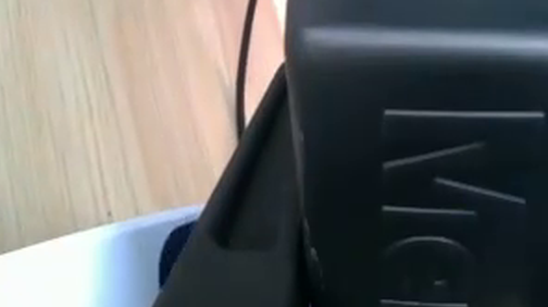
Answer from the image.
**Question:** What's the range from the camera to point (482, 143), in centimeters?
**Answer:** 6.5 centimeters

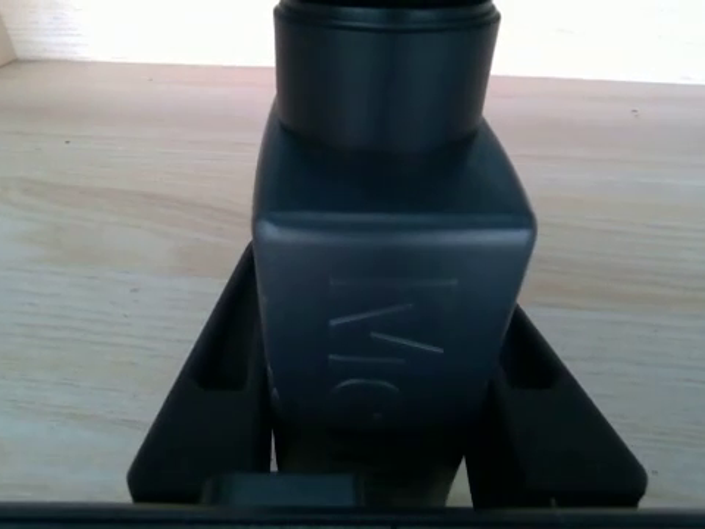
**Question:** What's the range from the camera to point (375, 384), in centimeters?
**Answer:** 7.6 centimeters

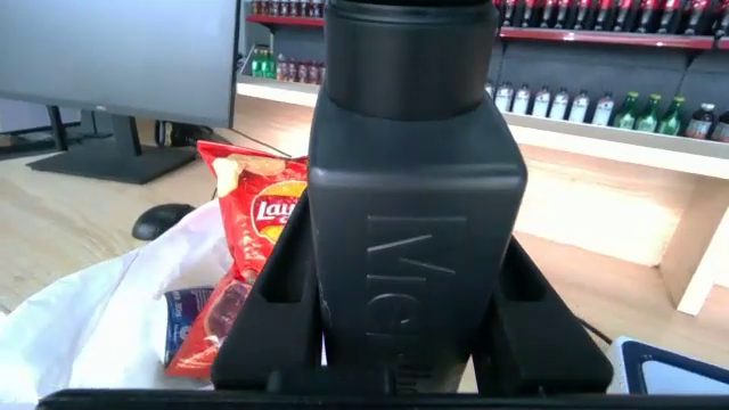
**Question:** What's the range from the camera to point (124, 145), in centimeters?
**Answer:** 71.5 centimeters

